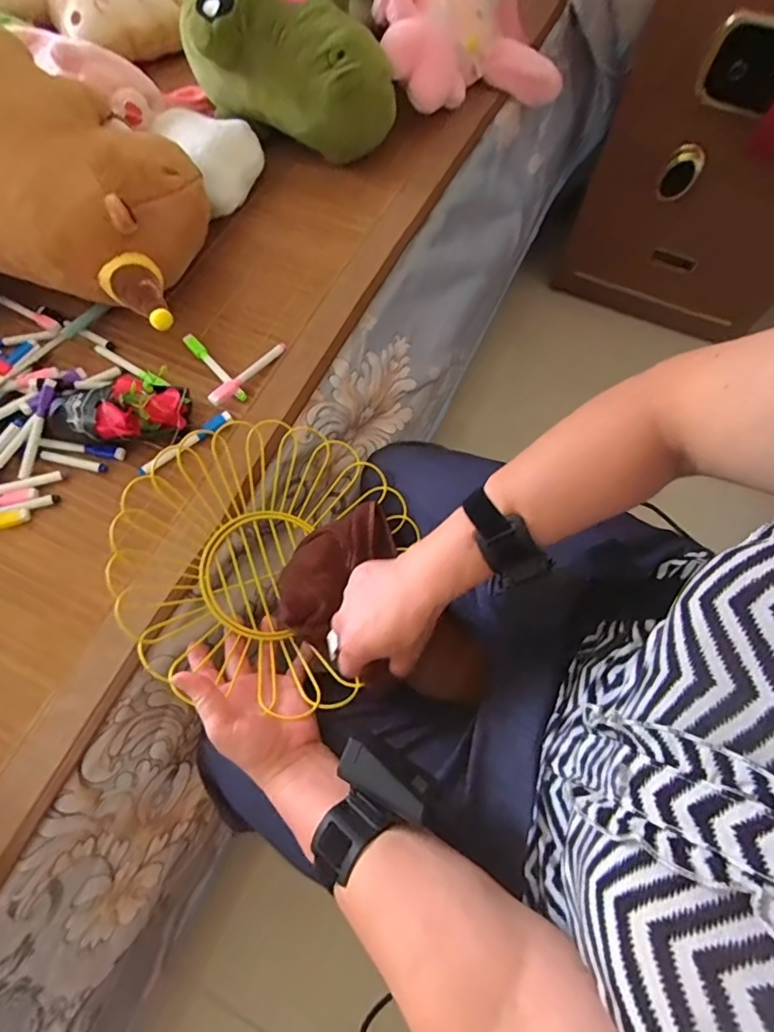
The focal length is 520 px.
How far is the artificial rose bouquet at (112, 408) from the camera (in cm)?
56.0
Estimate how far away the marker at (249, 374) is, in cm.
59.5
